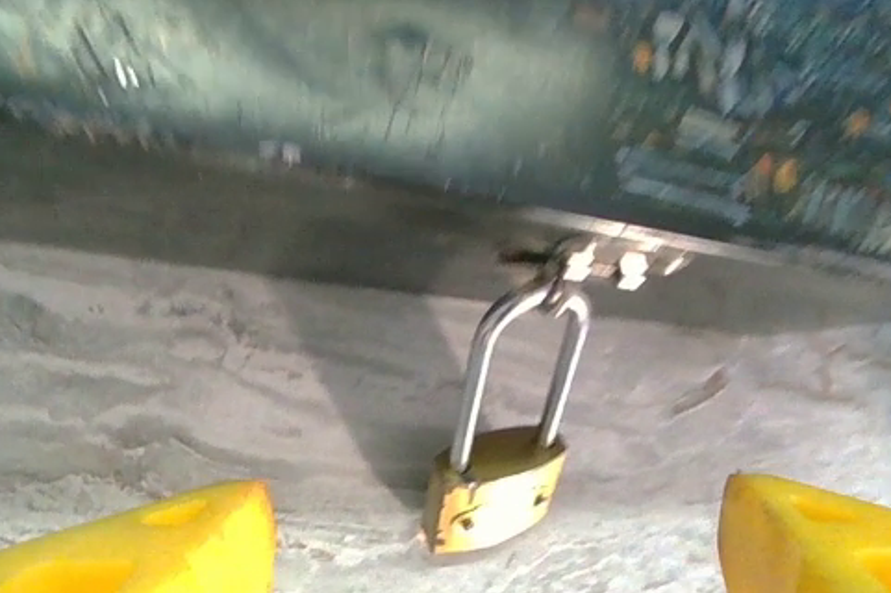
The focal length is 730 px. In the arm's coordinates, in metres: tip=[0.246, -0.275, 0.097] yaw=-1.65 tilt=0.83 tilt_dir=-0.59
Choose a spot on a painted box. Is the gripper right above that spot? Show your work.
Painted box: pixel (438, 6)
Where the gripper would land: (324, 481)
Offset right in the image ~ -0.013 m (measured in the arm's xy plane; from this camera angle, the point appears right of the landing spot)
Offset up in the image ~ 0.065 m
Image right, in the arm's axes = (cos(yaw), sin(yaw)) = (cos(-1.65), sin(-1.65)) = (-0.079, -0.997)
Image up, in the arm's axes = (-sin(yaw), cos(yaw)) = (0.997, -0.079)
Move = offset right * image right + offset up * image up = -0.013 * (-0.079, -0.997) + 0.065 * (0.997, -0.079) = (0.066, 0.008) m
New position = tip + move = (0.246, -0.275) + (0.066, 0.008) = (0.312, -0.267) m
Distance to move = sqrt(0.066**2 + 0.008**2) = 0.066 m
Lined up (within 0.02 m)? 0.066 >= 0.02, so no
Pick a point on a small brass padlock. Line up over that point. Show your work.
Small brass padlock: pixel (495, 488)
Where the gripper would land: (324, 481)
Offset right in the image ~ 0.029 m
Offset up in the image ~ -0.001 m
Image right, in the arm's axes = (cos(yaw), sin(yaw)) = (cos(-1.65), sin(-1.65)) = (-0.079, -0.997)
Image up, in the arm's axes = (-sin(yaw), cos(yaw)) = (0.997, -0.079)
Move = offset right * image right + offset up * image up = 0.029 * (-0.079, -0.997) + (-0.001) * (0.997, -0.079) = (-0.003, -0.029) m
New position = tip + move = (0.246, -0.275) + (-0.003, -0.029) = (0.243, -0.304) m
Distance to move = sqrt((-0.003)**2 + (-0.029)**2) = 0.029 m
Already lined up (within 0.02 m)? 0.029 >= 0.02, so no
